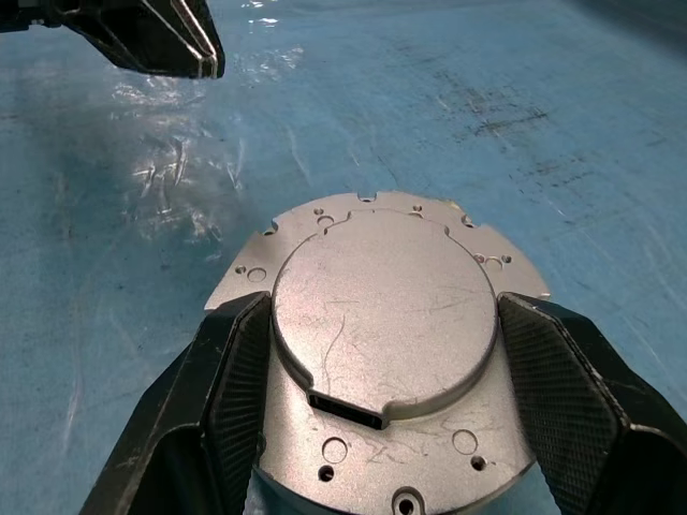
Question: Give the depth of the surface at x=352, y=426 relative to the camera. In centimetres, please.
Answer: Roughly 8.5 cm.

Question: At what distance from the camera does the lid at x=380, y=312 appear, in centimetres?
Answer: Roughly 9.7 cm from the viewpoint.

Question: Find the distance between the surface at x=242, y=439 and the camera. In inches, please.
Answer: Estimated at 3.0 in.

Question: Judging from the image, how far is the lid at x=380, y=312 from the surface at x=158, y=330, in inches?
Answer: Around 3.4 in.

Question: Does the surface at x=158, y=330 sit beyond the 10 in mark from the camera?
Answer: Nope

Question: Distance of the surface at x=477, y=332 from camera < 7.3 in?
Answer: Yep

